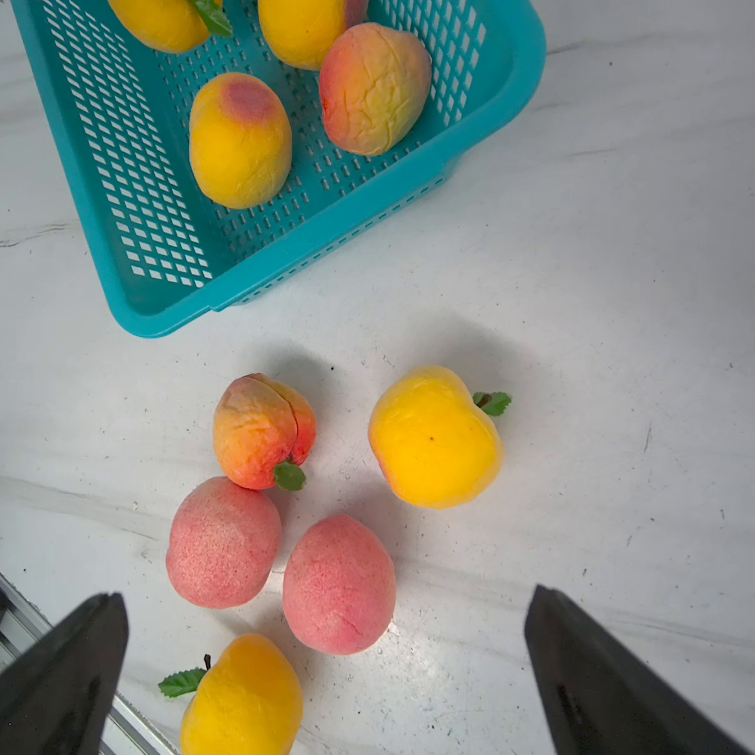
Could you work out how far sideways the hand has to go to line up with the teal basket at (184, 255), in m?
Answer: Maybe 0.107 meters left.
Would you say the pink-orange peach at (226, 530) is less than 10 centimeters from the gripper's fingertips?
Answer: Nope
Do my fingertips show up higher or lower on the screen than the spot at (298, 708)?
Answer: In the frame, the fingertips appear higher than the spot at (298, 708).
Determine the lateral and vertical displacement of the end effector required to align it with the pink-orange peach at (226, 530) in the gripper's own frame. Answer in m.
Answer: Go 0.062 meters left and 0.111 meters down.
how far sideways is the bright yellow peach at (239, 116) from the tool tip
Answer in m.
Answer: About 0.057 meters left, I think.
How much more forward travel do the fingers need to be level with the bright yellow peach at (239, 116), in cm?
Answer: Roughly 25.5 centimeters ahead of the tips.
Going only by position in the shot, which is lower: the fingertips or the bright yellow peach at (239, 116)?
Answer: The fingertips are lower in the shot.
